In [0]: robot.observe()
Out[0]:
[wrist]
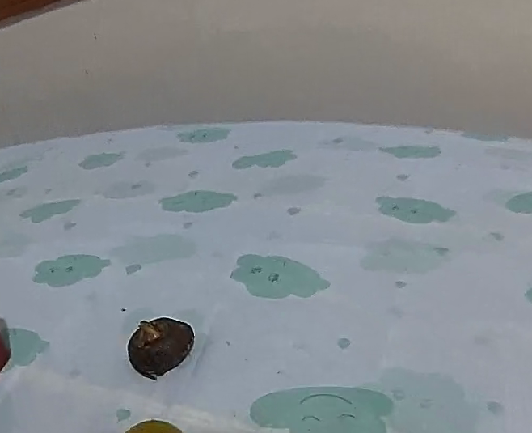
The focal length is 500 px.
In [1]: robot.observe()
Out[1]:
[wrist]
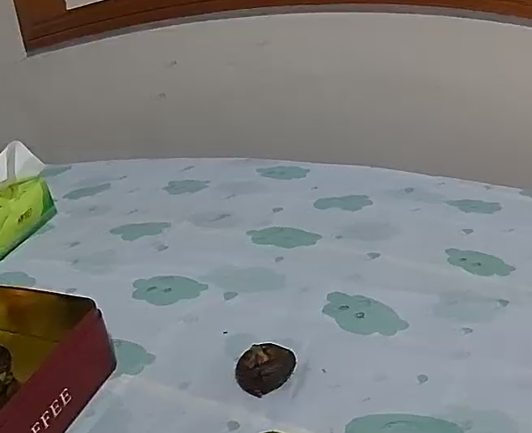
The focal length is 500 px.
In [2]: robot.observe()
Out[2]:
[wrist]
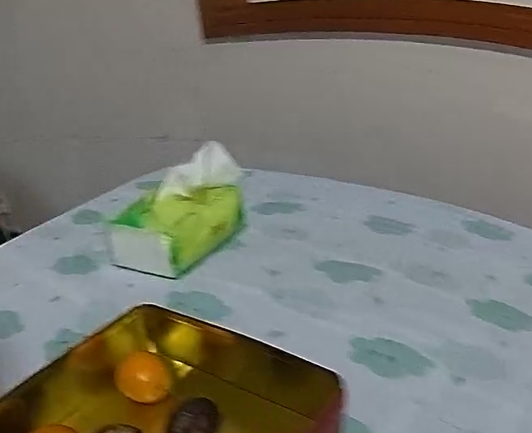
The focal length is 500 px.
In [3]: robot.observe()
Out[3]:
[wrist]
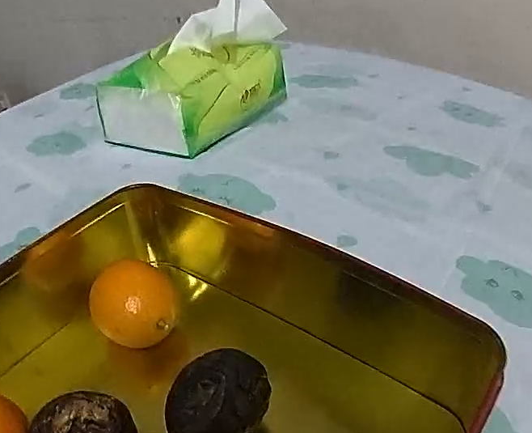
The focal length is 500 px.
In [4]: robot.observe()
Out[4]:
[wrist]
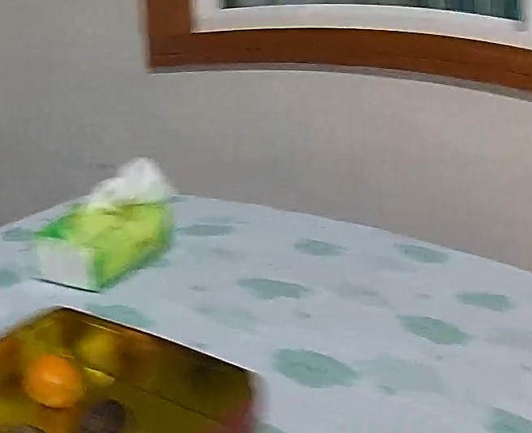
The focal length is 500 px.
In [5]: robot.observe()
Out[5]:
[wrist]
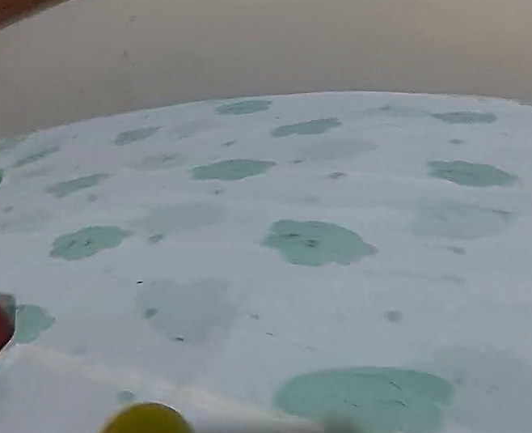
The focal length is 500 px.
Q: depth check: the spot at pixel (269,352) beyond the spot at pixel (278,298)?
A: no
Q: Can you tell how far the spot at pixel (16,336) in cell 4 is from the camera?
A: ~29.8 cm
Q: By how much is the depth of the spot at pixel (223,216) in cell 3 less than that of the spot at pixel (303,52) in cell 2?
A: 73.4 cm
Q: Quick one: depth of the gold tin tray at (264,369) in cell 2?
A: ~31.3 cm
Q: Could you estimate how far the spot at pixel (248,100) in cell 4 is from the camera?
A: ~95.8 cm
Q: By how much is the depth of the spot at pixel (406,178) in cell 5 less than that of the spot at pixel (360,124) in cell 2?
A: 56.4 cm
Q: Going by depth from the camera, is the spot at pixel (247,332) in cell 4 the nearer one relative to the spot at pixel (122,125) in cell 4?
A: yes
